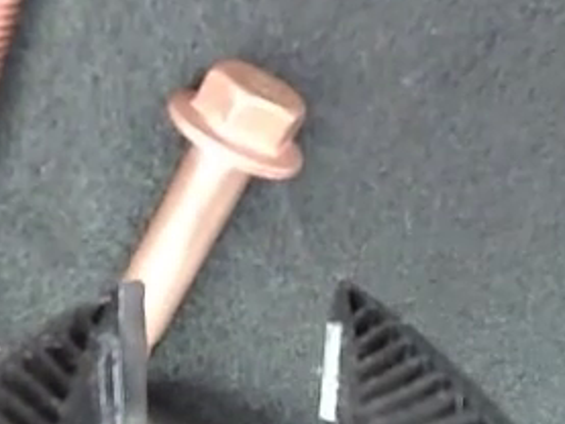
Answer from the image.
> the depth at the point at (x=288, y=109)?
136 mm
> Checking: how far is the point at (x=441, y=235) from my camera right now?
167 mm
> what depth is the shorter bolt near (x=213, y=176) at
141 mm
> Camera-to-point at (x=194, y=343) range?
166 mm
